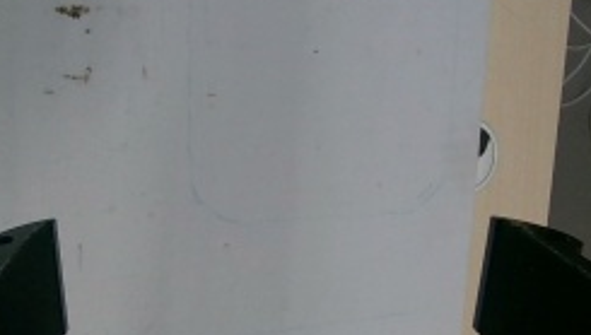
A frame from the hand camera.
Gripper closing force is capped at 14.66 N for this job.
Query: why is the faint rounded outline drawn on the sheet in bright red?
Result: It isn't red; the outline is a faint grey-blue line.
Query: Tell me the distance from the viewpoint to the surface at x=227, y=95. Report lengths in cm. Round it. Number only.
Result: 30
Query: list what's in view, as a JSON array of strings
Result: ["white sheet or board with faint outline and brown marks", "light wood-coloured surface", "round white and black item at the sheet's edge", "two black gripper fingers", "thin pale cables", "grey floor or background"]
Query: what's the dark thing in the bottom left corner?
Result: It looks like one of the gripper's black fingers.
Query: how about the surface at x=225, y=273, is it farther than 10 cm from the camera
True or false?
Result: True.
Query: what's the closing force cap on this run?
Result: The closing force is capped at 14.66 N.
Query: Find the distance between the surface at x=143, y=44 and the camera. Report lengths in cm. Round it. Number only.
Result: 28
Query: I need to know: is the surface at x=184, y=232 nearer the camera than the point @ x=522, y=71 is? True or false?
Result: True.
